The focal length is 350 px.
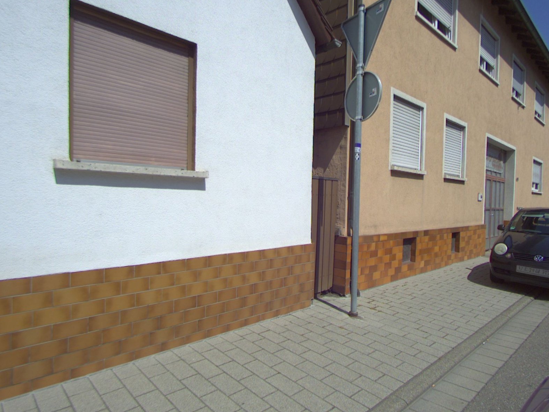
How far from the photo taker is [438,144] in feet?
24.6

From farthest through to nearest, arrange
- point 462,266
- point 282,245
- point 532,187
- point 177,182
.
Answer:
point 532,187 > point 462,266 > point 282,245 > point 177,182

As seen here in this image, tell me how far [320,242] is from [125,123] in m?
3.06

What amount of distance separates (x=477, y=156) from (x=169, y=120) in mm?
8726

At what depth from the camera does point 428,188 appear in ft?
23.5

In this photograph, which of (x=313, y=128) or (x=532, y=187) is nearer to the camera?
(x=313, y=128)

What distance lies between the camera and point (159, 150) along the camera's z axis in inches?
129

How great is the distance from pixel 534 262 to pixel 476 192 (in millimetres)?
3870

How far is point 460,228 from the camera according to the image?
27.3ft

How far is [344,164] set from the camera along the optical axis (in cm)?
533

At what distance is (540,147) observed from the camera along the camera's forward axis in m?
14.5

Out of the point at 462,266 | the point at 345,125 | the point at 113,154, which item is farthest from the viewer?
the point at 462,266

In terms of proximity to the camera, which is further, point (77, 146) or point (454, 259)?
point (454, 259)

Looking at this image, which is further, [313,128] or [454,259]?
[454,259]

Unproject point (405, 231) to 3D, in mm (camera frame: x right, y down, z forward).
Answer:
(2428, 446, 6386)

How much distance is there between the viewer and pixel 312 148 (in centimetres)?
467

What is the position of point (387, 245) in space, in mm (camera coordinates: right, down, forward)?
(1941, 654, 5944)

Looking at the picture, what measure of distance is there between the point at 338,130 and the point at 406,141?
199cm

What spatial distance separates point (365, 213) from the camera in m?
5.62

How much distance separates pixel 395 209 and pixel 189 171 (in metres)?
4.24

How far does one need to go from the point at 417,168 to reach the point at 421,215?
977mm

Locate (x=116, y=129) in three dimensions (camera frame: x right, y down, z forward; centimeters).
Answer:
(-135, -63, 299)

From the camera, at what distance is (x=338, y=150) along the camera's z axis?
539 centimetres
